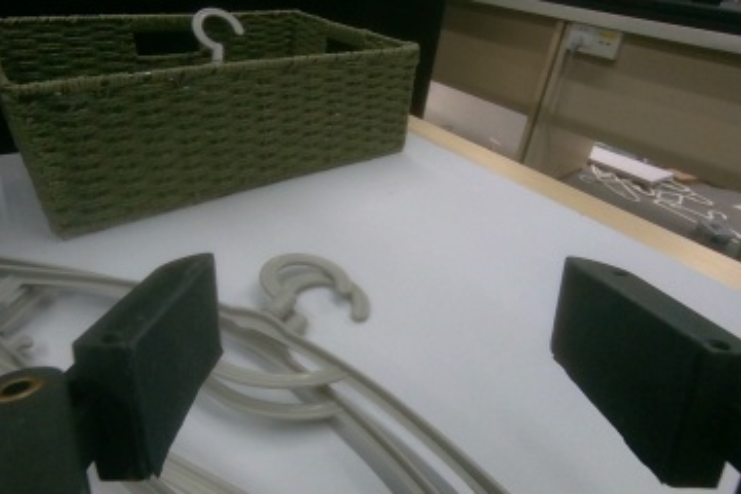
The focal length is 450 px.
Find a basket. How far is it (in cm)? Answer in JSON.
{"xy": [153, 130], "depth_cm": 35.4}
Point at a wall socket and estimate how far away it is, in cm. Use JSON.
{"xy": [595, 42], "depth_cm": 149.3}
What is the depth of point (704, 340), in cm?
6.4
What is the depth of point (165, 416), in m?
0.07
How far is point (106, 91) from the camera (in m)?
0.32
